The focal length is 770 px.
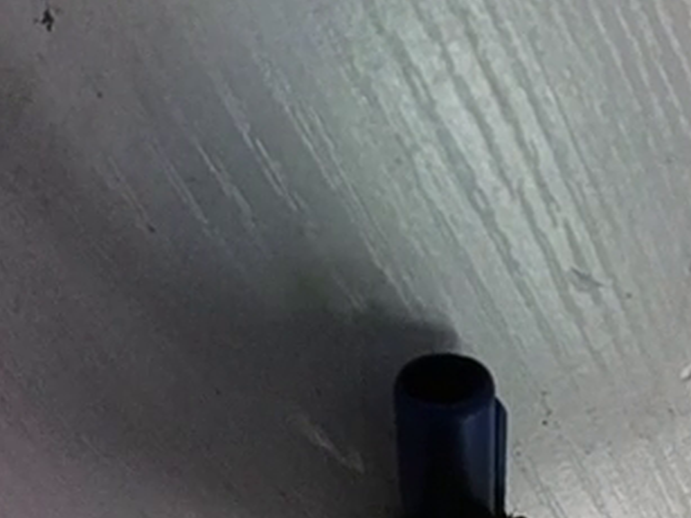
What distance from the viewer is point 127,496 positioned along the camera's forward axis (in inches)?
3.66

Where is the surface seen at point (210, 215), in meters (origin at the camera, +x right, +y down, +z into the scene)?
(-0.014, -0.004, 0.078)

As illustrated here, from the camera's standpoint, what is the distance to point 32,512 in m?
0.093

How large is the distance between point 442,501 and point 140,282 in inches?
1.61

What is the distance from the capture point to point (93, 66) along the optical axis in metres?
0.070

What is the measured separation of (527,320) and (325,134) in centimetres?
3.3

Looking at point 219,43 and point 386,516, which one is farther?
point 386,516

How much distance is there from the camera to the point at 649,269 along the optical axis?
0.088 metres

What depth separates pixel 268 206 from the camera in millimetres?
78

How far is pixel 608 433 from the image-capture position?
0.323ft

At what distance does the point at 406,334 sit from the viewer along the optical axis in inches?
3.42

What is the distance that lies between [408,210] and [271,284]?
0.017 metres

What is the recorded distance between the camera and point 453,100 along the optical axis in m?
0.076

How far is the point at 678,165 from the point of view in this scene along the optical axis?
0.082 meters

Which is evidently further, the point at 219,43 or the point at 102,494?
the point at 102,494

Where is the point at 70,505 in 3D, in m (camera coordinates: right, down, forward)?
(-0.036, 0.032, 0.093)

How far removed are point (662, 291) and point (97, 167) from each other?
0.220 feet

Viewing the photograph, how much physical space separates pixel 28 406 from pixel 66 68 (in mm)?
40

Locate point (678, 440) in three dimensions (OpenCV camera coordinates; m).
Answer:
(0.047, 0.027, 0.102)
